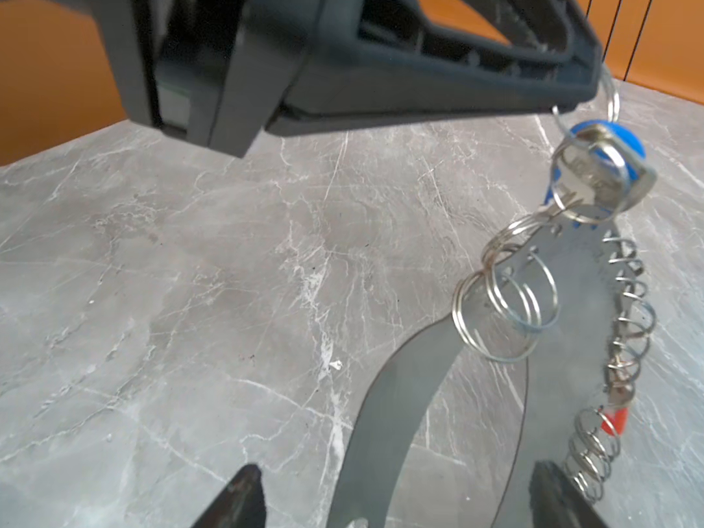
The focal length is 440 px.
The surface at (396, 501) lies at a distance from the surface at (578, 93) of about 0.194 m.
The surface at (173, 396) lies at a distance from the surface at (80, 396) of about 0.054 m.
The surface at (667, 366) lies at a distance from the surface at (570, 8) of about 0.240 m.
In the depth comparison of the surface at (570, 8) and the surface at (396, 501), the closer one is the surface at (570, 8).
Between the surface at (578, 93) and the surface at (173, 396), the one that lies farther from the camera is the surface at (173, 396).
